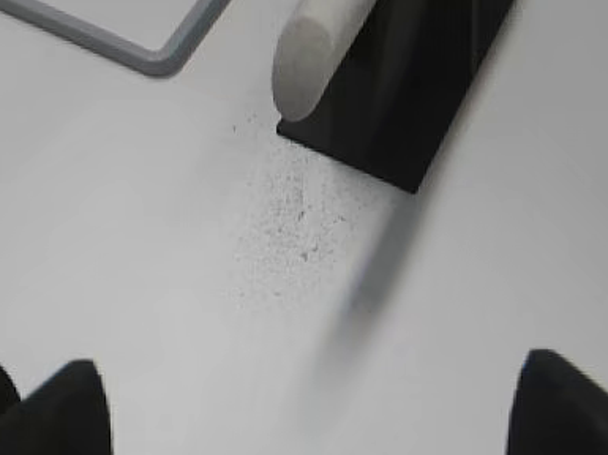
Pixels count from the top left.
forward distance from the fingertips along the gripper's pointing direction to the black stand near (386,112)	27.1 cm.
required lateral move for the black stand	Right.
